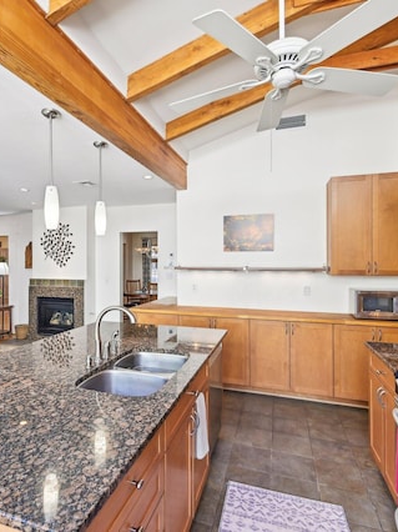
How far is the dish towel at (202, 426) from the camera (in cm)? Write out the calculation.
Opposite edges: (202, 392), (202, 459)
Actual size ≈ 38.8 cm
Size in pixels = 459 - 392 = 67 px
Focal length ≈ 320 px
Distance from the camera = focal length * actual size / size in pixels = 320 * 38.8 / 67 = 185.3 cm
